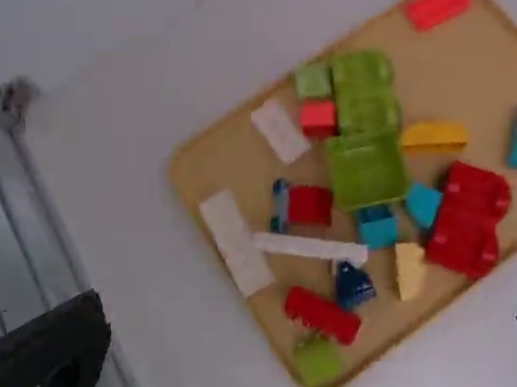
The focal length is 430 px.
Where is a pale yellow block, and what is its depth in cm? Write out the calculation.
Position in the image: (411, 270)
Endpoints: (409, 243), (413, 298)
Size in pixels = √((413 − 409)² + (298 − 243)²) = 55 px
Physical size ≈ 4.5 cm
Distance from the camera = focal length × physical size / size in pixels = 430 × 4.5 / 55 = 35.2 cm
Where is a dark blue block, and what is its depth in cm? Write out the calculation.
Position in the image: (355, 287)
Endpoints: (355, 267), (355, 306)
Size in pixels = 306 − 267 = 39 px
Physical size ≈ 3.2 cm
Distance from the camera = focal length × physical size / size in pixels = 430 × 3.2 / 39 = 35.3 cm
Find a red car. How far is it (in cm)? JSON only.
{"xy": [467, 221], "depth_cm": 37.5}
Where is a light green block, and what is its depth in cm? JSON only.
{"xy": [316, 361], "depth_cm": 35.0}
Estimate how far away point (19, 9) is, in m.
0.363
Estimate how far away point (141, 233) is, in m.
0.418
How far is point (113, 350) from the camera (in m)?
0.383
